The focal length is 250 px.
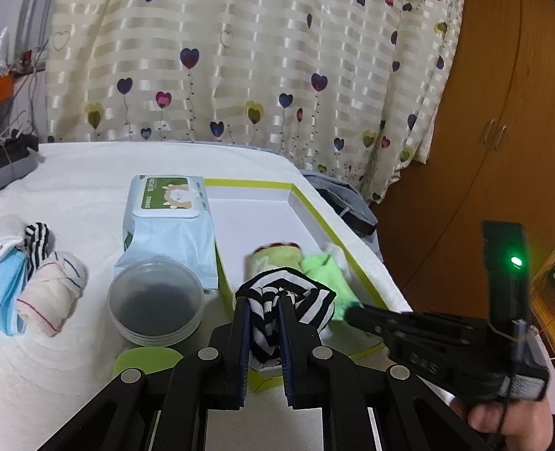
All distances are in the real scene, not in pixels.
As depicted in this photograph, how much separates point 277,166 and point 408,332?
0.46 m

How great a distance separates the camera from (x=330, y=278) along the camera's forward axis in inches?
8.44

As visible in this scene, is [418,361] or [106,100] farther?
[106,100]

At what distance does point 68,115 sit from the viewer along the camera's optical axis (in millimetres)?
428

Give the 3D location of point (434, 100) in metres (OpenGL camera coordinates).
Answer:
(0.625, 0.497, -0.764)

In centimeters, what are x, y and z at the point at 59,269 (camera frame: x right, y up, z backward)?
(-18.2, -3.5, -15.0)

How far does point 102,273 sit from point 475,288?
1031 millimetres

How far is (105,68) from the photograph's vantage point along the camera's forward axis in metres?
0.43

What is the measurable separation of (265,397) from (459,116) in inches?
41.40

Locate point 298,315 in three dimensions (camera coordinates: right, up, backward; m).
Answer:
(0.011, -0.044, -0.119)

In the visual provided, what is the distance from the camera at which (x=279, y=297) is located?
4.71 inches

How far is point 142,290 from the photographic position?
15.5 cm

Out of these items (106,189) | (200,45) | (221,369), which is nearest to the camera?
(221,369)

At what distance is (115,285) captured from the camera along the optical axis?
14.7 cm

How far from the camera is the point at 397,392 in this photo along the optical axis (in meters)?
0.05

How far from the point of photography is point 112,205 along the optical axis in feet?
0.97

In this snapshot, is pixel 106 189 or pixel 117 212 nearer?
pixel 117 212

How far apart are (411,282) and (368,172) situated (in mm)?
504

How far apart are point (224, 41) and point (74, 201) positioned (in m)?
0.52

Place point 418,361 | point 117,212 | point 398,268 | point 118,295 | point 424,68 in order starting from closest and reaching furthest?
point 418,361 → point 118,295 → point 117,212 → point 424,68 → point 398,268

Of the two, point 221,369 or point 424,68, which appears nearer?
point 221,369

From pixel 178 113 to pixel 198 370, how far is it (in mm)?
741

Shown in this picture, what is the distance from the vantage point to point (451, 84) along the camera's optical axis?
2.299 ft
